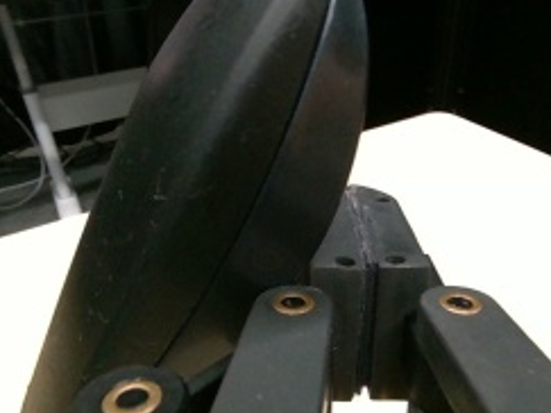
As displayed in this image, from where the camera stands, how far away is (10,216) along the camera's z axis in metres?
1.645

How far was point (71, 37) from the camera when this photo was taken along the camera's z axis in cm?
182.6

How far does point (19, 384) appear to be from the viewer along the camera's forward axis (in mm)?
305

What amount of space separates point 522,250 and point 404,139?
0.222 m

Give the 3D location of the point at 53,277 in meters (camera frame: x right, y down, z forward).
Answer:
(-0.169, 0.055, 0.388)

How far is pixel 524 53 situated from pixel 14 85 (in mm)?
1610

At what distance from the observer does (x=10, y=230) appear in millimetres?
1578

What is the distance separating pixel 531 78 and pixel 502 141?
722mm

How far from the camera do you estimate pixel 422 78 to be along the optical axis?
1398 millimetres

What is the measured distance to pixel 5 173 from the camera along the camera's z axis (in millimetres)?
1883

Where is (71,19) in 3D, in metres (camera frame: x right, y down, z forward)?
(-0.705, -0.649, 1.800)

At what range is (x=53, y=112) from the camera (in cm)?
156.3

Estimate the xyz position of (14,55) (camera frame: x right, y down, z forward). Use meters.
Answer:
(-0.708, -0.410, 1.420)

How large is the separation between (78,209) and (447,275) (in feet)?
4.907

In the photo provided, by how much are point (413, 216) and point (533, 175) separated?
15.6 cm

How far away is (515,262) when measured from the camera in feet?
1.218

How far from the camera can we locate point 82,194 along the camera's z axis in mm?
1725

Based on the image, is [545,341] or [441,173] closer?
[545,341]
